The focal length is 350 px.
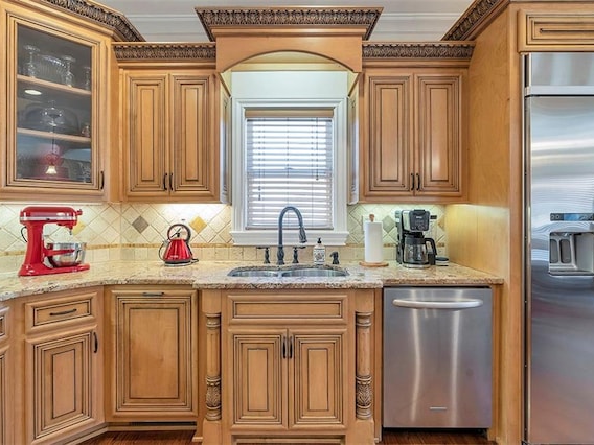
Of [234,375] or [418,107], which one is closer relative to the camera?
[234,375]

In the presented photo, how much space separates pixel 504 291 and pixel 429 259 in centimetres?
59

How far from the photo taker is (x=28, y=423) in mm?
1766

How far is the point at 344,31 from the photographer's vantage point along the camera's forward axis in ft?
7.24

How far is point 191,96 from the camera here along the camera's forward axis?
239cm

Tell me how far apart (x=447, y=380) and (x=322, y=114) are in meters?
2.03

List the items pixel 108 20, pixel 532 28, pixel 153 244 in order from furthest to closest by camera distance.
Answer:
pixel 153 244, pixel 108 20, pixel 532 28

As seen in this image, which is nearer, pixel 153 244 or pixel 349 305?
pixel 349 305

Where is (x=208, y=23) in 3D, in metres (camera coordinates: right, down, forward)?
(-0.56, -1.27, 2.19)

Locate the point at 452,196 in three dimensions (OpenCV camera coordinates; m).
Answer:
(1.06, -0.18, 2.39)

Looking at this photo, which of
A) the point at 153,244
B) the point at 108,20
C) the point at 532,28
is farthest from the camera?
the point at 153,244

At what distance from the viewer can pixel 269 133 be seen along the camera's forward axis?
278cm

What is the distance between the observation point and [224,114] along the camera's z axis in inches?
98.7

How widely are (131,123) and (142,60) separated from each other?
440 millimetres

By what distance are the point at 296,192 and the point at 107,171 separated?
137cm

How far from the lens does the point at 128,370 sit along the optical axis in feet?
6.69

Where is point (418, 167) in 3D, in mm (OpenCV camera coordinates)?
(832, -376, 2383)

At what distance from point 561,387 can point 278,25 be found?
2644 mm

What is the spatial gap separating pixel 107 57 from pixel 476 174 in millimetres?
2561

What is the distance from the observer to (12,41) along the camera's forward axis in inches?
76.4

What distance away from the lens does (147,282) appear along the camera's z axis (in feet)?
6.62

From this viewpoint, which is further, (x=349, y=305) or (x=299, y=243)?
(x=299, y=243)

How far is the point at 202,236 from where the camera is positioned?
2.74 m
